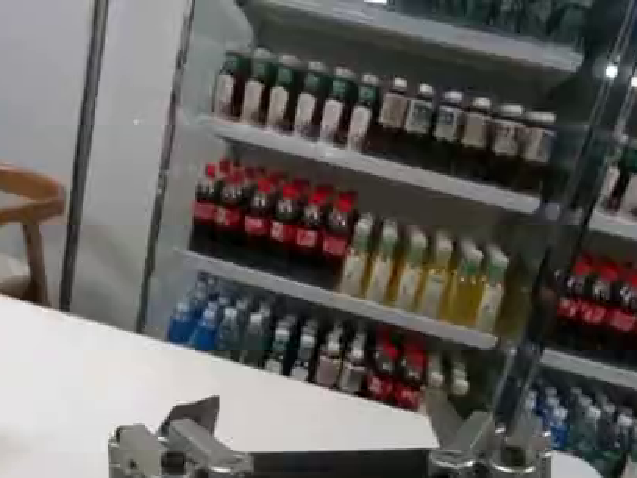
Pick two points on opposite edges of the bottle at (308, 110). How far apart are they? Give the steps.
Real size ≈ 18.7 cm
Endpoints: (301, 137), (321, 63)
Apparent size = √((321 − 301)² + (137 − 63)²) = 77 px
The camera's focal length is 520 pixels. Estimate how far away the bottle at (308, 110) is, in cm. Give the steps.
Distance from the camera = focal length × real size / apparent size = 520 × 18.7 / 77 = 126.3 cm
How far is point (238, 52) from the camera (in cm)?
131.1
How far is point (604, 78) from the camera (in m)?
1.072
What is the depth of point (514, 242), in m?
1.397
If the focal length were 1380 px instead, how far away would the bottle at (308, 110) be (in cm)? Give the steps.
Distance from the camera = focal length × real size / apparent size = 1380 × 18.7 / 77 = 335.1 cm
